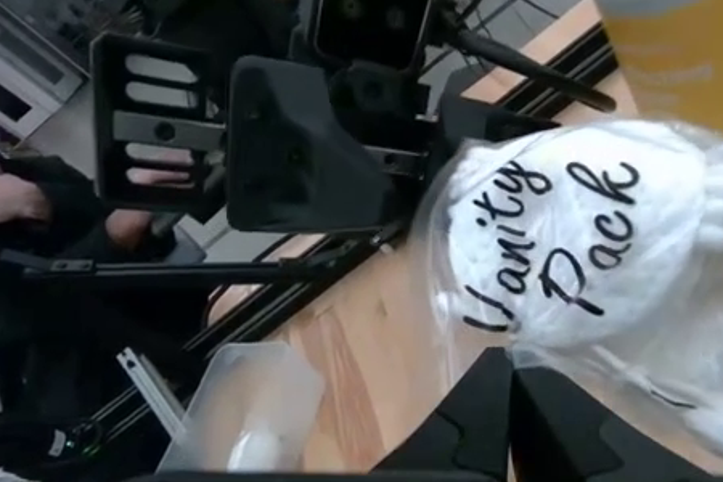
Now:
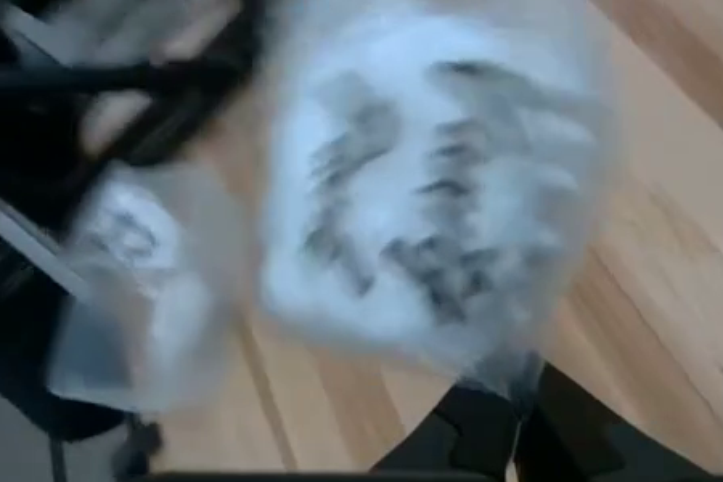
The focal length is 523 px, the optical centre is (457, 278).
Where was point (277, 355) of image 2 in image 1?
out of view
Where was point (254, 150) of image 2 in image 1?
[336, 331]
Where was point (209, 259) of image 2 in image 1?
[285, 416]
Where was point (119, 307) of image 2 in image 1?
[207, 450]
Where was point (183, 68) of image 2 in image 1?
[295, 267]
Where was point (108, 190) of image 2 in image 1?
[222, 354]
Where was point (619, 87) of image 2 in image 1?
hidden
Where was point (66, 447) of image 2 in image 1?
out of view
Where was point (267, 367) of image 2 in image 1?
out of view
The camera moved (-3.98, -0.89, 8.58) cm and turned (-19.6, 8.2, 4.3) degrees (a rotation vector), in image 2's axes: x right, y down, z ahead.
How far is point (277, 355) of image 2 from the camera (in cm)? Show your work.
In image 1: out of view, so can't triangulate
Estimated depth ≈ 40.6 cm
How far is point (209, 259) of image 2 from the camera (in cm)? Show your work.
In image 1: (285, 416)
Lens distortion: small
With the camera's turn undone = (285, 416) rotated by (19.6, -8.2, -4.3) degrees = (209, 252)
Disparity in y = 252 − 259 = -7 px, too small to triangulate
Estimated depth ≈ 42.0 cm
